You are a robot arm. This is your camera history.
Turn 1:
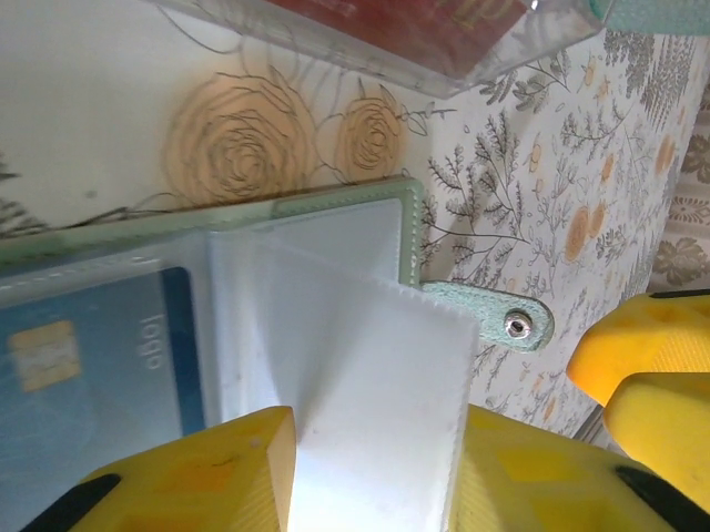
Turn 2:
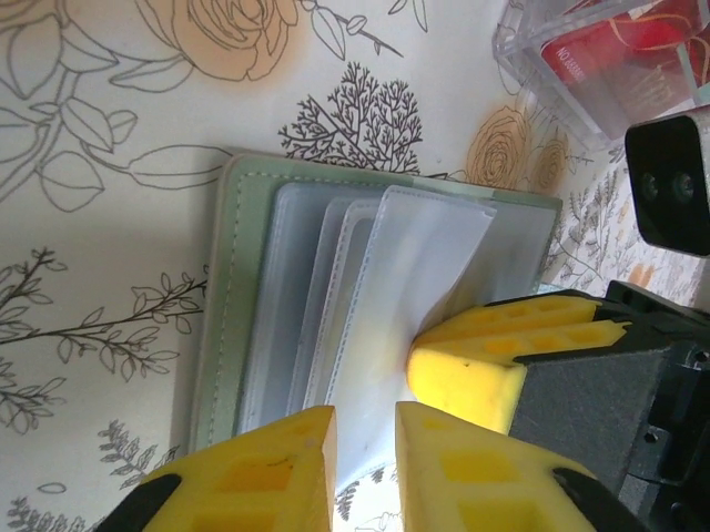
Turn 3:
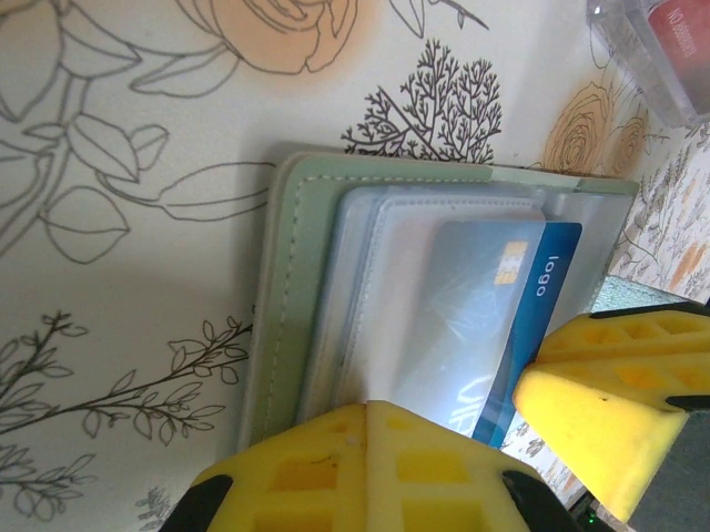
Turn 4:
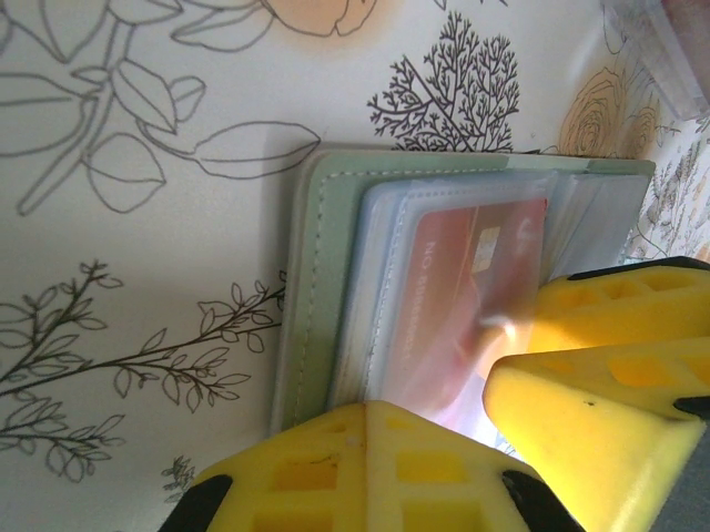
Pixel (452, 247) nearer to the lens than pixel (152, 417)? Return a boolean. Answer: False
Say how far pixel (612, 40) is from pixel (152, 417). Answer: 14.5 cm
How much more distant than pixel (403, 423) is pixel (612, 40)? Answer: 3.9 cm
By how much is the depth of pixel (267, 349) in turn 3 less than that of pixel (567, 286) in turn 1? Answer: 23.4 cm
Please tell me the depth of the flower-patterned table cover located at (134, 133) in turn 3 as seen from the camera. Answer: 5.2 cm
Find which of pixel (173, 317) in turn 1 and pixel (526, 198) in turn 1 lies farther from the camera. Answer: Pixel (526, 198) in turn 1
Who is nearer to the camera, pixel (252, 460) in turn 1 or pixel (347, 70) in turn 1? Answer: Pixel (252, 460) in turn 1
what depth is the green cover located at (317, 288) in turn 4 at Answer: 7.6 cm
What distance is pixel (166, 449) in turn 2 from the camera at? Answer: 10.2 cm
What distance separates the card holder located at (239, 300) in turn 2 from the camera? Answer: 10.1 cm
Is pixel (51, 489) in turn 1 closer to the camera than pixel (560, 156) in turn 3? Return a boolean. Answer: True
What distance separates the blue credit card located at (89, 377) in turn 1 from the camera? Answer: 7.8 cm
